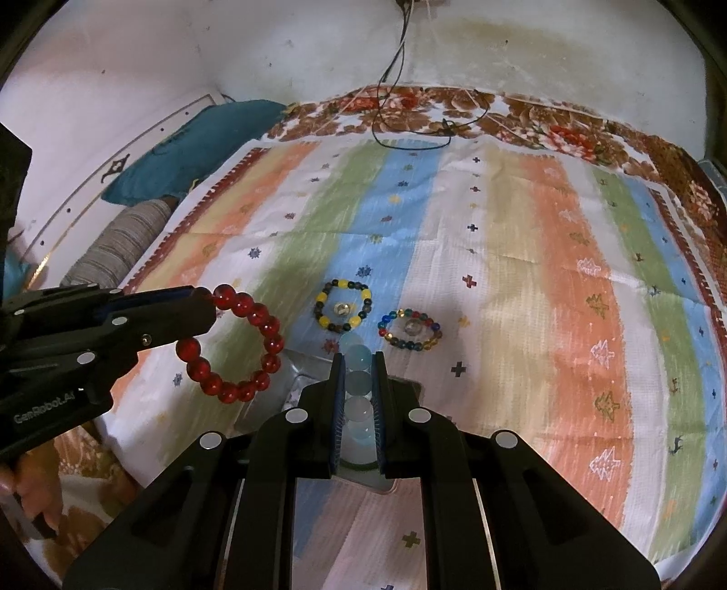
1. How far back from the lens is the spot at [316, 296]? Give it in centimeters.
Approx. 36.3 cm.
2. How far back from the lens is the spot at [221, 194]? Give it in centimeters.
Approx. 62.4 cm.
3. How far back from the lens is the spot at [404, 459]? Give it in centimeters.
Approx. 6.6 cm.
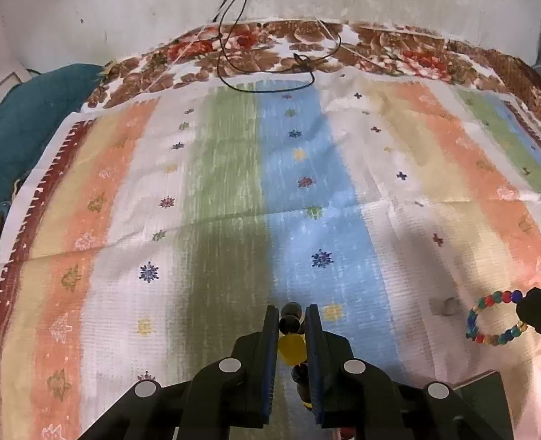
4. How far back from the lens is the spot at [399, 217]? Give it in centimeters.
Approx. 30.0 cm.
5. How far back from the lens is the spot at [454, 289]? Give it in centimeters.
Approx. 23.6 cm.
6. How far back from the lens is the spot at [237, 54]? Give it in centimeters.
Approx. 65.3 cm.
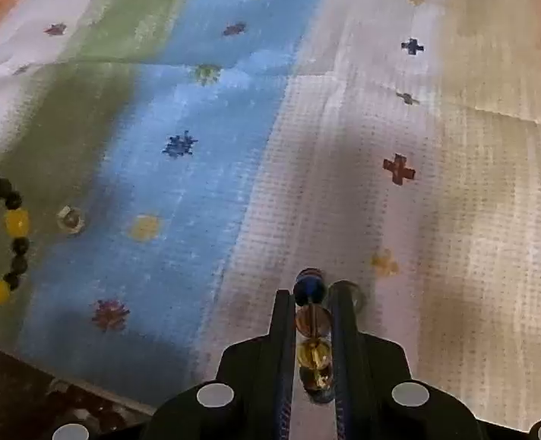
7. How far back from the lens is the spot at [327, 160]? Give it in centimeters.
Approx. 27.0 cm.
8. How far back from the lens is the spot at [169, 11]? Give it in centimeters.
Approx. 36.6 cm.
9. How far back from the lens is the spot at [363, 97]? Give it in centimeters.
Approx. 28.7 cm.
